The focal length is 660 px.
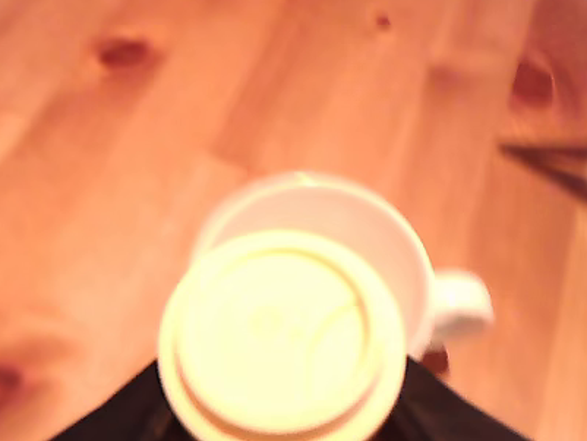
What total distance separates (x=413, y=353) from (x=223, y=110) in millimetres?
184

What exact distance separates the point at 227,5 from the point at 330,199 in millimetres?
191

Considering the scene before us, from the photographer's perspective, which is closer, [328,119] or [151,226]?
[151,226]

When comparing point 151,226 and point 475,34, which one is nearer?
point 151,226

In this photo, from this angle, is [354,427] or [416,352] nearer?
[354,427]

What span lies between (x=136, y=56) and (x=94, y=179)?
8.2 cm

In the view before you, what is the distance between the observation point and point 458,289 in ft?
0.78

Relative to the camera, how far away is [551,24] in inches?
15.63

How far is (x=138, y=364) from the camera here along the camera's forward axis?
0.928 feet

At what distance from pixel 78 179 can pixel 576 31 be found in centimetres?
29.3

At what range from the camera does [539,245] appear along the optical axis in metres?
0.33

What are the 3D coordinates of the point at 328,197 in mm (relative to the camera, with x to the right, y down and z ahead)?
(13, -9, 245)

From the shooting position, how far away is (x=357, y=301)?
0.301 feet

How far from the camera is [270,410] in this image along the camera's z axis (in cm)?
8.3

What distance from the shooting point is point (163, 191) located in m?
0.32

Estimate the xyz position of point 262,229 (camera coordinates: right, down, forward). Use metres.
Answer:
(-0.012, 0.003, 0.249)

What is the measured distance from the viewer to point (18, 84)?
347mm

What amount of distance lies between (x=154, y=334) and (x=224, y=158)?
97 millimetres

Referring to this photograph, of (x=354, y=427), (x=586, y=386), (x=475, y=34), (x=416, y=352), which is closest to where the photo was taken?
(x=354, y=427)

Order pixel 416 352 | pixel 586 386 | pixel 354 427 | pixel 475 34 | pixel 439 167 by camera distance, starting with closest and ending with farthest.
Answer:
pixel 354 427
pixel 416 352
pixel 586 386
pixel 439 167
pixel 475 34

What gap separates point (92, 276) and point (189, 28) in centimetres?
15.8

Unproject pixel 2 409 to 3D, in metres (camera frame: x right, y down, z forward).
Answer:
(-0.119, 0.077, 0.269)

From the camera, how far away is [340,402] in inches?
3.26
